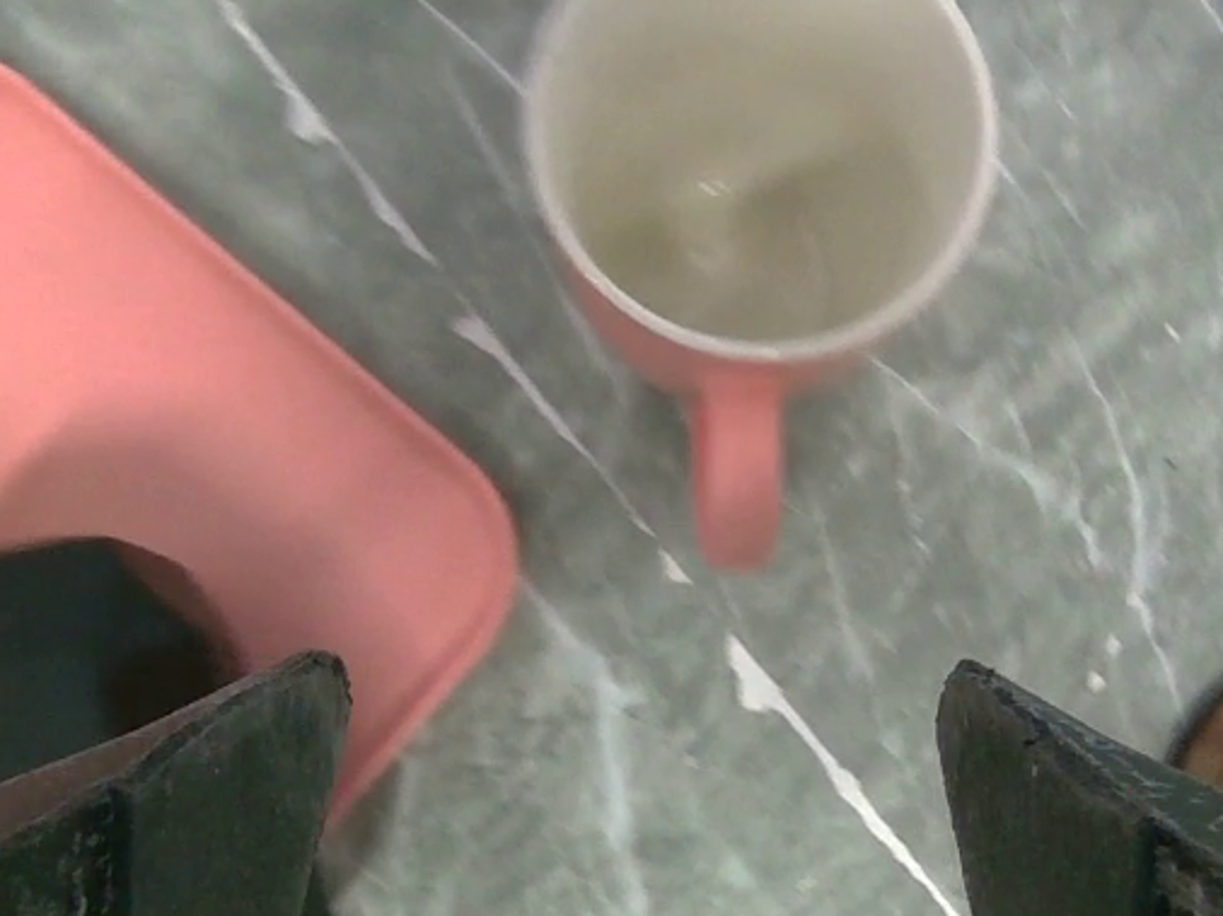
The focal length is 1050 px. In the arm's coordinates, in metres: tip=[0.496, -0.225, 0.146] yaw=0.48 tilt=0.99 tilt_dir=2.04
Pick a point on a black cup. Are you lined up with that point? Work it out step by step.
Black cup: pixel (44, 665)
Where the gripper would land if it went straight down: (643, 664)
Error right in the picture: about -0.119 m
Error up in the picture: about -0.001 m
Picture right, in the arm's axes = (cos(yaw), sin(yaw)) = (cos(0.48), sin(0.48)) = (0.887, 0.462)
Picture up, in the arm's axes = (-sin(yaw), cos(yaw)) = (-0.462, 0.887)
Move = error right * picture right + error up * picture up = -0.119 * (0.887, 0.462) + (-0.001) * (-0.462, 0.887) = (-0.105, -0.056) m
Target = tip + move = (0.496, -0.225) + (-0.105, -0.056) = (0.391, -0.281) m
Length of the move = sqrt((-0.105)^2 + (-0.056)^2) = 0.119 m
Lined up (within 0.02 m)? 0.119 >= 0.02, so no
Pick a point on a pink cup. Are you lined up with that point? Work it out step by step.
Pink cup: pixel (757, 170)
Where the gripper would land if it went straight down: (643, 664)
Error right in the picture: about 0.028 m
Error up in the picture: about 0.132 m
Picture right, in the arm's axes = (cos(yaw), sin(yaw)) = (cos(0.48), sin(0.48)) = (0.887, 0.462)
Picture up, in the arm's axes = (-sin(yaw), cos(yaw)) = (-0.462, 0.887)
Move = error right * picture right + error up * picture up = 0.028 * (0.887, 0.462) + 0.132 * (-0.462, 0.887) = (-0.036, 0.130) m
Target = tip + move = (0.496, -0.225) + (-0.036, 0.130) = (0.460, -0.095) m
Length of the move = sqrt((-0.036)^2 + 0.130^2) = 0.135 m
Lined up (within 0.02 m)? 0.135 >= 0.02, so no
